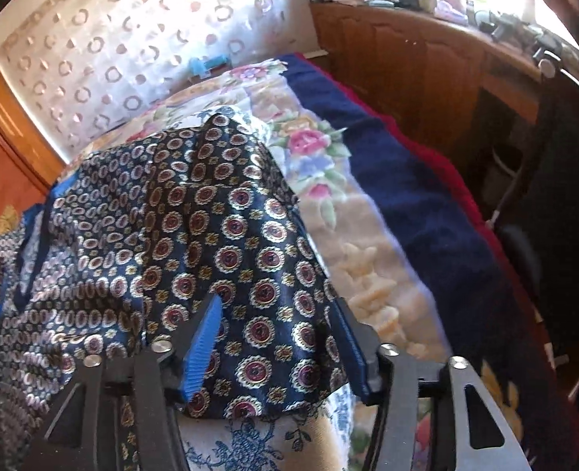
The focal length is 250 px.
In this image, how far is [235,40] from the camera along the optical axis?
135.4cm

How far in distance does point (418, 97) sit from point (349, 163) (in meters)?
0.797

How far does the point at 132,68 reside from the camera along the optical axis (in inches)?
48.20

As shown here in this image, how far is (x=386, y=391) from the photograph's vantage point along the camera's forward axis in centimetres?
5.8

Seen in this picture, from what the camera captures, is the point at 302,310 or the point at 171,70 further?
the point at 171,70

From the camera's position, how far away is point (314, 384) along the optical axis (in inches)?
3.96

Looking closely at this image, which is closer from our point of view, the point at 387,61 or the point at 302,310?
the point at 302,310

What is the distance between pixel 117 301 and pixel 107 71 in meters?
2.030

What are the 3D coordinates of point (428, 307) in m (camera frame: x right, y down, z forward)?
(0.216, 0.110, 0.325)

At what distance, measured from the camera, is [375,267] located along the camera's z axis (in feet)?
1.249

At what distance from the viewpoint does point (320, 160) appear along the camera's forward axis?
0.553 m

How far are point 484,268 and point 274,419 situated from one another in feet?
1.355

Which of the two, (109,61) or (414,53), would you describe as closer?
(414,53)

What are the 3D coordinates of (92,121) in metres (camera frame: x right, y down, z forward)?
(-1.585, -0.939, 1.366)

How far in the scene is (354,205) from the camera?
18.06 inches

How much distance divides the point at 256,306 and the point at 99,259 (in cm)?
13.3

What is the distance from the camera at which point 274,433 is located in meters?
0.088

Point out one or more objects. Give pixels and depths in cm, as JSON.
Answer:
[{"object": "navy cover", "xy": [422, 195], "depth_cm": 43.1}, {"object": "floral blanket", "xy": [314, 159], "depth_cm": 55.8}]
